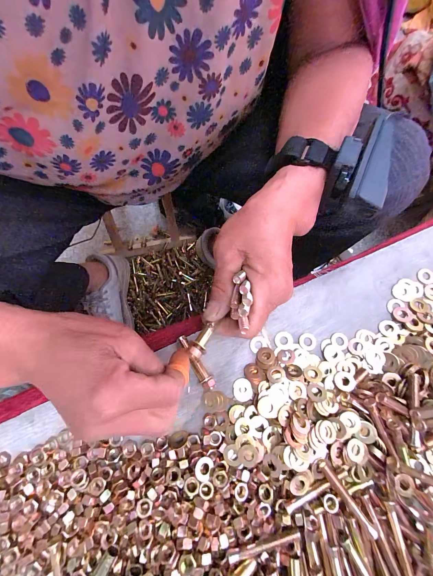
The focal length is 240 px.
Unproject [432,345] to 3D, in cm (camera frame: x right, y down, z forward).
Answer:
(19.9, 5.3, 22.5)

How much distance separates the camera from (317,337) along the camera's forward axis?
0.243 meters

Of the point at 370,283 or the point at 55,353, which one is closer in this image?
the point at 55,353

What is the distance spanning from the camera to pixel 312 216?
0.678ft

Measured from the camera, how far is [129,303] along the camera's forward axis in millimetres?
643

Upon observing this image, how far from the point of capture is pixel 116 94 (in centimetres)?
18.9

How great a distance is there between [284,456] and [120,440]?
142 mm

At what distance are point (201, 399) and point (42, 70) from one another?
0.887 ft

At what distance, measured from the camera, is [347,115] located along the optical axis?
21.1cm

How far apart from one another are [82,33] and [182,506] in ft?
1.095

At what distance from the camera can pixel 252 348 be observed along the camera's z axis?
24.1 centimetres

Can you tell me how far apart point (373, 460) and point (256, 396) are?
4.27 inches

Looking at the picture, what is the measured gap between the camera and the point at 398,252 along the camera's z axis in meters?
0.258

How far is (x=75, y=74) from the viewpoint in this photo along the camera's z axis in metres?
0.165

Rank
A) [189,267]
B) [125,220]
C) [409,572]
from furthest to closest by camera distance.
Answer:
[125,220]
[189,267]
[409,572]

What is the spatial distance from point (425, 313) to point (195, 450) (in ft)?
0.833

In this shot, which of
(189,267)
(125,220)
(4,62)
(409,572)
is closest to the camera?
(4,62)

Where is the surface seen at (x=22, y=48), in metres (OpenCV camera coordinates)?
(-0.110, -0.136, 0.138)

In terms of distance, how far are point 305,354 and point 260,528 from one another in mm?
145

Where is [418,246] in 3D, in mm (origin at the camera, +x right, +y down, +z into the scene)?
(214, -45, 261)

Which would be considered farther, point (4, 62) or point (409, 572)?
point (409, 572)

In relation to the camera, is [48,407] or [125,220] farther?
[125,220]

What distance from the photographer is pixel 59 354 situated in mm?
160
